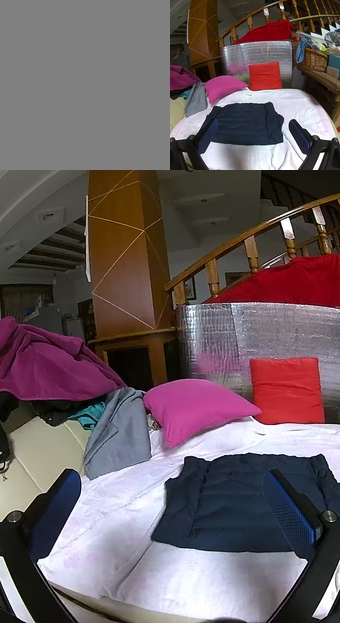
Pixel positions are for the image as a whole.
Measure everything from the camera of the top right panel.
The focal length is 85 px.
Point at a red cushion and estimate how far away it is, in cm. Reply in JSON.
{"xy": [265, 75], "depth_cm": 97.6}
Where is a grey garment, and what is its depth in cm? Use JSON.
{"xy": [197, 98], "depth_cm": 71.2}
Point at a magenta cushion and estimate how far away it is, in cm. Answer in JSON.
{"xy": [223, 85], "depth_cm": 72.4}
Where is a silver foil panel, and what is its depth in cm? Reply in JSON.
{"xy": [258, 51], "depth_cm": 98.5}
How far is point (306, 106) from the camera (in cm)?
55.7
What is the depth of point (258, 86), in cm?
93.7
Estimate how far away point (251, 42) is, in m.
0.931
